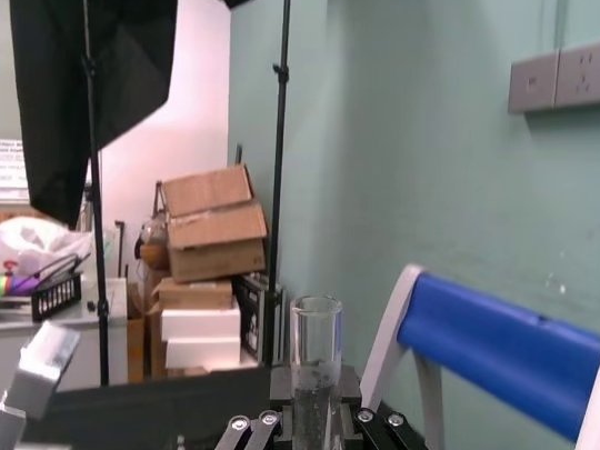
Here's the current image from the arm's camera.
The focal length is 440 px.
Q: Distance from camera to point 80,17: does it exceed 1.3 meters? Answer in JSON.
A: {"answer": false}
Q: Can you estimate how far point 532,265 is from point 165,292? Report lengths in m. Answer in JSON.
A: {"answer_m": 1.38}
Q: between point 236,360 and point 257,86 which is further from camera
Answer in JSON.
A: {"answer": "point 257,86"}
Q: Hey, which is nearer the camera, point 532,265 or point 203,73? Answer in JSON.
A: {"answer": "point 532,265"}
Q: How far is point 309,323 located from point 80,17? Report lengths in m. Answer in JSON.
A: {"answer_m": 1.13}
